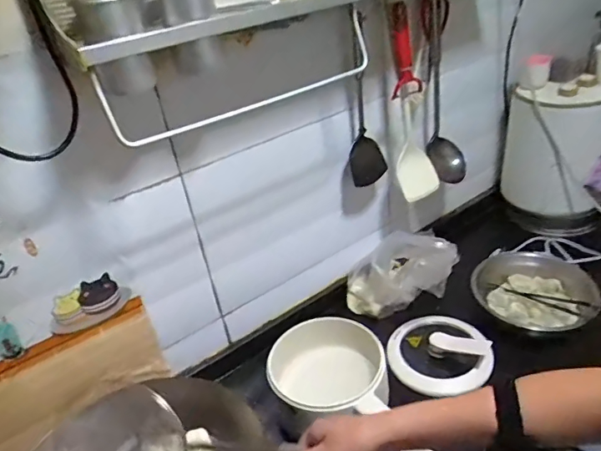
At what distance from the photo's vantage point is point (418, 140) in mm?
1130

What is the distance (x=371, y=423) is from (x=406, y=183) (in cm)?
62.8

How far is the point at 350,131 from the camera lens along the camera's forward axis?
0.981 meters

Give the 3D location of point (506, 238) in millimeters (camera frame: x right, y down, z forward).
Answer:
(542, 34, 1262)

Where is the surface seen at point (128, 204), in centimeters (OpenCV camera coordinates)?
(-26.3, -3.3, 75.6)

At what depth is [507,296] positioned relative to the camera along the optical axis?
1.032 meters

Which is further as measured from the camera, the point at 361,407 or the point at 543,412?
the point at 361,407

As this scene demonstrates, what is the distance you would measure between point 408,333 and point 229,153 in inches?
20.43

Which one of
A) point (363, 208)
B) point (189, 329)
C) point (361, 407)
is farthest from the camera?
point (363, 208)

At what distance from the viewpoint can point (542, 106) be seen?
1.123 meters

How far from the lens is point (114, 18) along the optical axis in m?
0.550

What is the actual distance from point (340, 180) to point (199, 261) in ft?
1.154

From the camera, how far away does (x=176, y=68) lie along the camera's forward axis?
2.160 ft

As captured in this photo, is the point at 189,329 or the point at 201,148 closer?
the point at 201,148

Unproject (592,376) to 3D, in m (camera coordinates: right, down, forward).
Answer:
(0.273, 0.141, 0.444)

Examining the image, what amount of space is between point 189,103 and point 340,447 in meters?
0.500

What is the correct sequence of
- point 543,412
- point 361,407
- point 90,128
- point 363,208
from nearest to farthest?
1. point 543,412
2. point 90,128
3. point 361,407
4. point 363,208

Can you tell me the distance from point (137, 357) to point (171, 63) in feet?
1.646

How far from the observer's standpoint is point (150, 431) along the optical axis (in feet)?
2.300

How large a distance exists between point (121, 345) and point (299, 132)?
1.596 ft

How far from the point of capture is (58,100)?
637 mm

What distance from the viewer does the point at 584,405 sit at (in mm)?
437

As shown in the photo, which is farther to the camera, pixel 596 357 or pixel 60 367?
pixel 596 357
